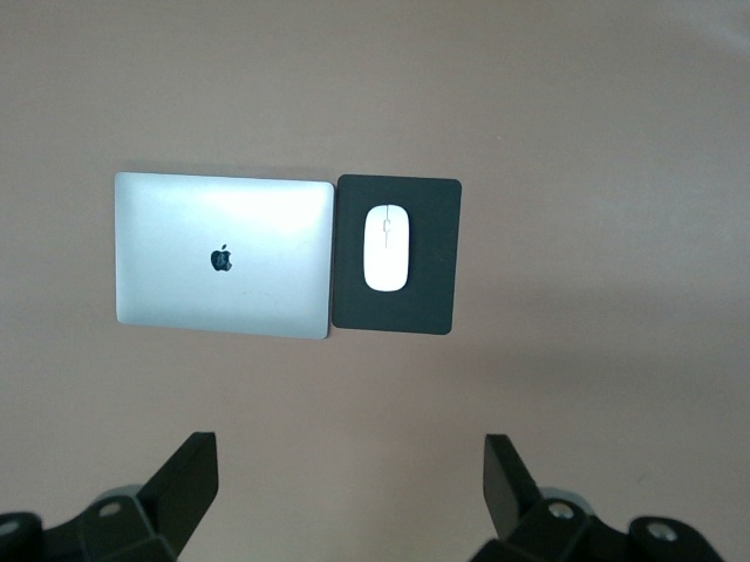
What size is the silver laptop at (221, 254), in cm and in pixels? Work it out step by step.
Actual size: about 30.2 cm
Endpoints: (116, 250), (330, 260)
Size in pixels = sqrt((330 - 116)^2 + (260 - 250)^2) = 214 px
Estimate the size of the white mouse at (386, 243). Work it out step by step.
Actual size: about 11.3 cm
Endpoints: (385, 291), (387, 205)
Size in pixels = sqrt((387 - 385)^2 + (291 - 205)^2) = 86 px
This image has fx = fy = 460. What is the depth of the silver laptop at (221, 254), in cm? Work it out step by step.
Distance = focal length * actual size / size in pixels = 460 * 30.2 / 214 = 64.9 cm
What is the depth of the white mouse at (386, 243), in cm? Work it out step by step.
Distance = focal length * actual size / size in pixels = 460 * 11.3 / 86 = 60.4 cm
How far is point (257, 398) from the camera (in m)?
0.65
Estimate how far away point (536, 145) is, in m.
0.58
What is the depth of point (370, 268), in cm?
60.5
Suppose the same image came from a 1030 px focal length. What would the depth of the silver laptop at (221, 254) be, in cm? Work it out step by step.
Distance = focal length * actual size / size in pixels = 1030 * 30.2 / 214 = 145.4 cm
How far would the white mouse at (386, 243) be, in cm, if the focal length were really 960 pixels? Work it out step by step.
Distance = focal length * actual size / size in pixels = 960 * 11.3 / 86 = 126.1 cm
